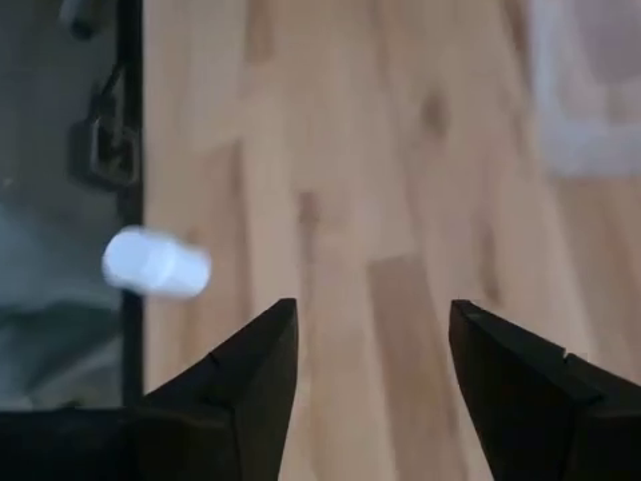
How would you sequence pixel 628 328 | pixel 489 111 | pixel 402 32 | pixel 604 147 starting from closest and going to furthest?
pixel 628 328
pixel 604 147
pixel 489 111
pixel 402 32

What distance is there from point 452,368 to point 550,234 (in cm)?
10.9

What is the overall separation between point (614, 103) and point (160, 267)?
32.6 cm

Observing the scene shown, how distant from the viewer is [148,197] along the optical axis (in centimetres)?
38.5

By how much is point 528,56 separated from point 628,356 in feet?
0.70

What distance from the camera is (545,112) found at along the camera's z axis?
29.6 cm

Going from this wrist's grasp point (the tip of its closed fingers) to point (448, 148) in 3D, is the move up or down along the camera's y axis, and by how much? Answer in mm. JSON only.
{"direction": "up", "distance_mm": 86}

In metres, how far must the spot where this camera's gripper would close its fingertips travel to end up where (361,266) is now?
0.20

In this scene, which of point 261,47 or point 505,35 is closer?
point 505,35

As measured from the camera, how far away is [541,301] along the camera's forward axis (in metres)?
0.27

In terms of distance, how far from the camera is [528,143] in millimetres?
295

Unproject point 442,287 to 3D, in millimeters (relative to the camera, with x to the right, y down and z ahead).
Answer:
(84, 32, 292)

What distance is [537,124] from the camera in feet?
0.97

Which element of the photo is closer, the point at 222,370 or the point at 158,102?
the point at 222,370

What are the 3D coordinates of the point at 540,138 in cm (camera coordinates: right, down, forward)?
(15.3, -7.1, 29.3)

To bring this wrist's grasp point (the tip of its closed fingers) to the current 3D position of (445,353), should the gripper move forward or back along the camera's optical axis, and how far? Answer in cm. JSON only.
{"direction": "forward", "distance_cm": 17.4}

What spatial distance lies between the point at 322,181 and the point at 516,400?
0.910ft

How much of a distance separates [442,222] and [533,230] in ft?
0.20

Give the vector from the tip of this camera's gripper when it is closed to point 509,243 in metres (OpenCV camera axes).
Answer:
(0.111, -0.017, 0.176)

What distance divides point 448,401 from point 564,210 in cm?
14.7

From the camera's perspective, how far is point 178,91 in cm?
40.4

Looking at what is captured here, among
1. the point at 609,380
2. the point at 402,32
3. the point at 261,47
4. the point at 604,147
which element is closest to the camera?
the point at 609,380

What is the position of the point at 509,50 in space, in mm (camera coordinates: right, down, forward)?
(140, -141, 314)

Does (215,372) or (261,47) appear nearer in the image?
(215,372)

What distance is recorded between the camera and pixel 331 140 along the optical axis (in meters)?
0.34

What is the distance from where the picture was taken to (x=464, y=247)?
294mm

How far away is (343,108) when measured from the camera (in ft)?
1.14
